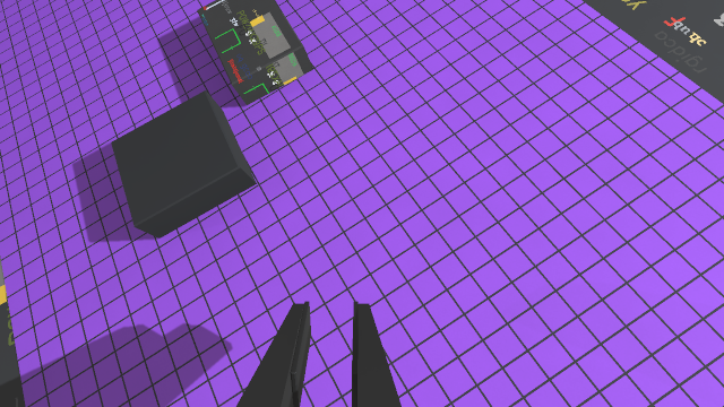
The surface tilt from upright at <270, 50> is 90°.
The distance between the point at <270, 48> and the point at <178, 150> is 3.1 inches.
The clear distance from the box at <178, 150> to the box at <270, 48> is 0.6 inches.
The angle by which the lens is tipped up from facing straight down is 25°.
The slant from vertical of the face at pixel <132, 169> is 90°.
